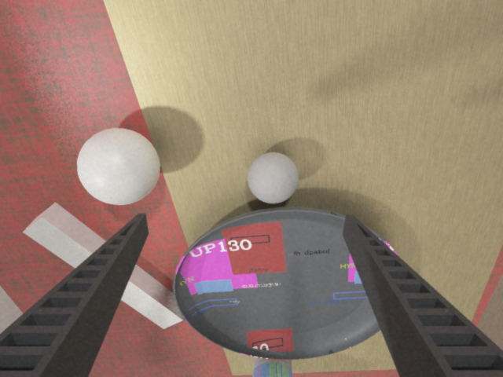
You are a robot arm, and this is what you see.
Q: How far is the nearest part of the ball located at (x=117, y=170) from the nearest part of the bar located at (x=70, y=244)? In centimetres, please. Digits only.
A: 7
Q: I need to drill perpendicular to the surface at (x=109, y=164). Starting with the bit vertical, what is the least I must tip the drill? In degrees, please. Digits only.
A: 36
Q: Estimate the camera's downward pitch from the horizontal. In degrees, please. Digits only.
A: 56
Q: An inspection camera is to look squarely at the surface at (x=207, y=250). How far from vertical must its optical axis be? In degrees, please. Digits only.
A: 20
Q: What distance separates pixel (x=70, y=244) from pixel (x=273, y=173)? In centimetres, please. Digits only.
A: 21
